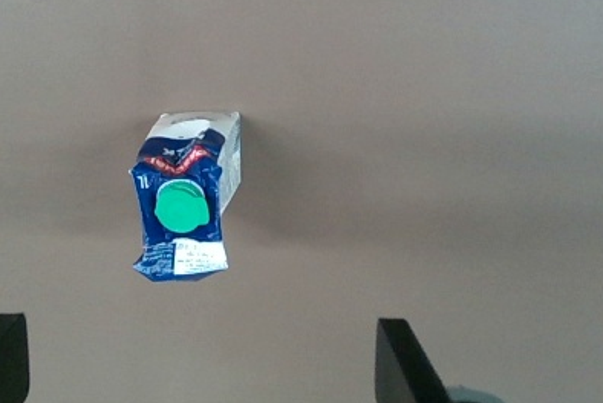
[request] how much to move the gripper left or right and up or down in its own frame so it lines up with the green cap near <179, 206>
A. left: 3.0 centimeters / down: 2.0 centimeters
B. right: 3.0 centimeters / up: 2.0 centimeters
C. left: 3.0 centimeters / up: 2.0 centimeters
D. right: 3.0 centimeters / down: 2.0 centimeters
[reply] A
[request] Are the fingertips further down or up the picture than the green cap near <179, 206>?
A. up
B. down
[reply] B
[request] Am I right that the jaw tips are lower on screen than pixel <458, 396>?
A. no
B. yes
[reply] A
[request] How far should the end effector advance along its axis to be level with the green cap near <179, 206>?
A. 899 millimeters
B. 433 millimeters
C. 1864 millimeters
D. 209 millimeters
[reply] D
